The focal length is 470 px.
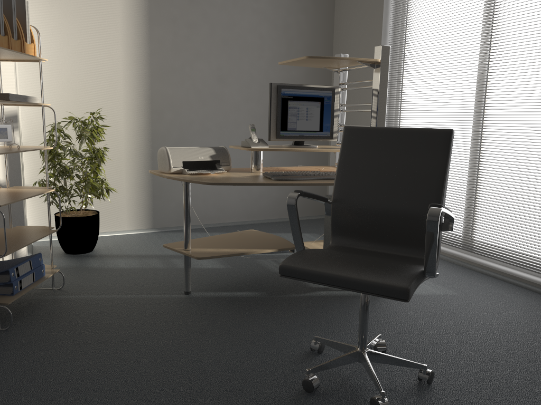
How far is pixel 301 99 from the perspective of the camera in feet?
10.2

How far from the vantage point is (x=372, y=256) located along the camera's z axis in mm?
2022

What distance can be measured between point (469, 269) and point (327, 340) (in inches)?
73.8

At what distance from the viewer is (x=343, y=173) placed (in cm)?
214

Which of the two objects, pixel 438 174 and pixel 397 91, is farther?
pixel 397 91

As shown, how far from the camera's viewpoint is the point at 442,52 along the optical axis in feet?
12.8

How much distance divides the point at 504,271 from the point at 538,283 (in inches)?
10.3

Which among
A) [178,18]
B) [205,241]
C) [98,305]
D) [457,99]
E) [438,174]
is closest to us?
[438,174]

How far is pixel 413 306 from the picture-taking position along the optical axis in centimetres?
277

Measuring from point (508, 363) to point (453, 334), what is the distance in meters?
0.32

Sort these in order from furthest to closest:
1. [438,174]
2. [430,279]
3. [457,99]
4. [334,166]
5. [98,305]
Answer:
[457,99], [334,166], [430,279], [98,305], [438,174]

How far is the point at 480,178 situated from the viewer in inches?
143

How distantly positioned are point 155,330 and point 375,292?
50.1 inches

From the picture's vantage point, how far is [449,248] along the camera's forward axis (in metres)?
3.90

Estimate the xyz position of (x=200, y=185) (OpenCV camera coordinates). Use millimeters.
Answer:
(-688, -164, 4606)

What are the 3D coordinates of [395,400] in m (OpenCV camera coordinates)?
(0.49, 0.77, 1.82)

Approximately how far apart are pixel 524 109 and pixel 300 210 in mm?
2481

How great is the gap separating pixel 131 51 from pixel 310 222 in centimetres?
244

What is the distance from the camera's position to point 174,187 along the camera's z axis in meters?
4.49

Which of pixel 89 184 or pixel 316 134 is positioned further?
pixel 89 184

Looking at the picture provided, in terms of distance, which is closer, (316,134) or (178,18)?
(316,134)

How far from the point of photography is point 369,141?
2114mm

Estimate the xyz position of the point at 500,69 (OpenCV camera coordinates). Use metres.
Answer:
(1.68, -0.97, 3.44)
